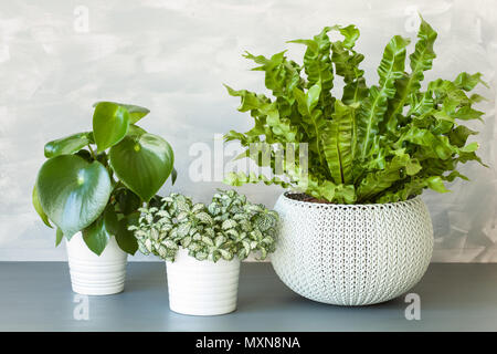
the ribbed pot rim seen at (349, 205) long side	0.24 meters
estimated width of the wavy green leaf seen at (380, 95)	0.04 meters
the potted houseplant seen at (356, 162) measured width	0.44 meters
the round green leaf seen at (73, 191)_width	0.12 meters
